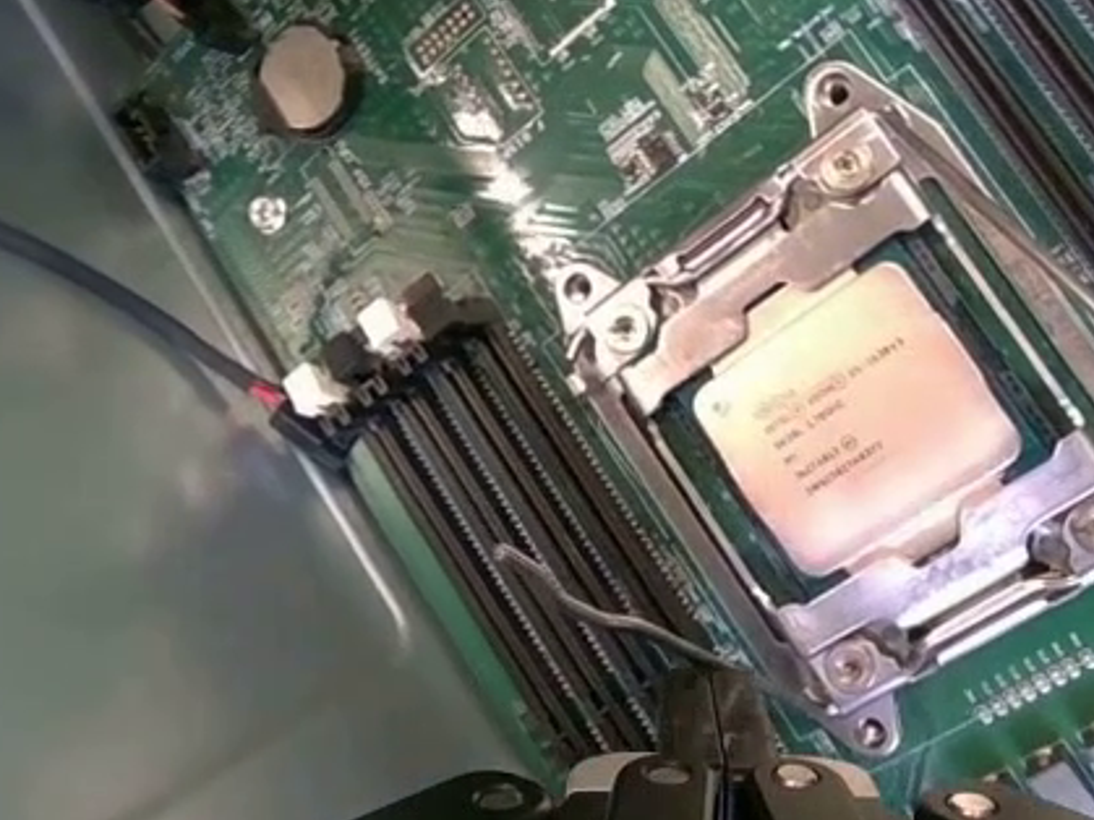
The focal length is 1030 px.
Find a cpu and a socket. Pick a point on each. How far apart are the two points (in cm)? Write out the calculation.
Cpu: pixel (852, 421), depth ≈ 16.8 cm
Socket: pixel (1050, 536), depth ≈ 16.2 cm
Difference in the image plane ≈ 3.5 cm
Depth difference = 16.8 - 16.2 = 0.6 cm
Distance = √(difference in the image plane² + depth difference²) = √(3.5² + 0.6²) = 3.6 cm
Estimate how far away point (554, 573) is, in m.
0.195
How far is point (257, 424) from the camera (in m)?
0.200
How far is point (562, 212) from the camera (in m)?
0.189
